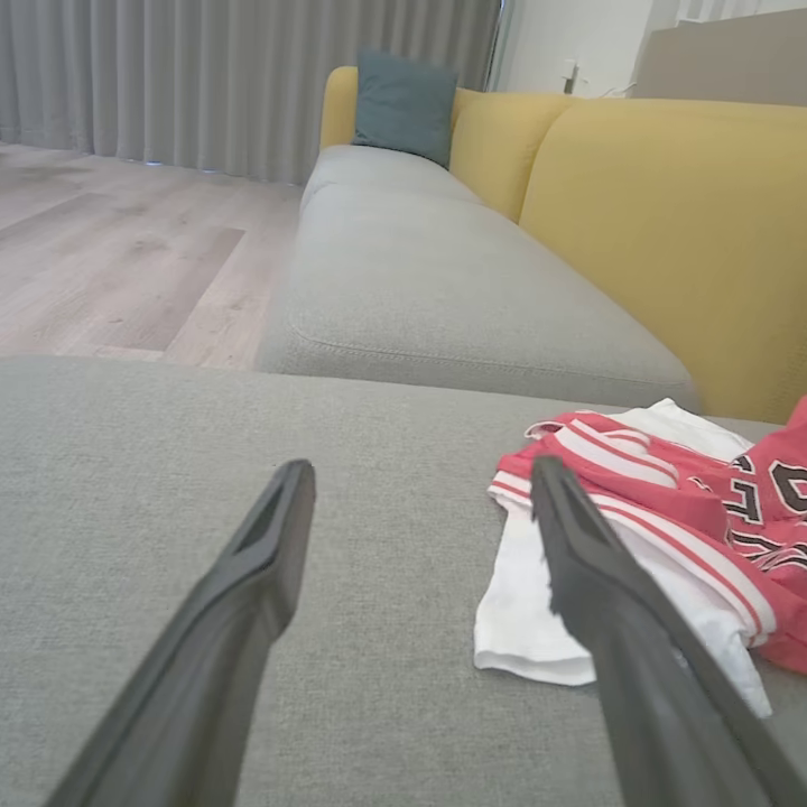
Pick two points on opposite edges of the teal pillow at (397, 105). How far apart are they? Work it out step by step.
Actual span ~ 42.7 cm
Edges: (358, 95), (450, 119)
Span in pixels = sqrt((450 - 358)**2 + (119 - 95)**2) = 95 px
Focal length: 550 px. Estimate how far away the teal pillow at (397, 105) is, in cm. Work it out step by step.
Depth = focal length * actual span / span in pixels = 550 * 42.7 / 95 = 247.2 cm
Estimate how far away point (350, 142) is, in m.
2.496
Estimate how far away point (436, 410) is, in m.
0.418
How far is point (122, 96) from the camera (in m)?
3.052
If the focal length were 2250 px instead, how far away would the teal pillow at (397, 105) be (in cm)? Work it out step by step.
Depth = focal length * actual span / span in pixels = 2250 * 42.7 / 95 = 1011.3 cm
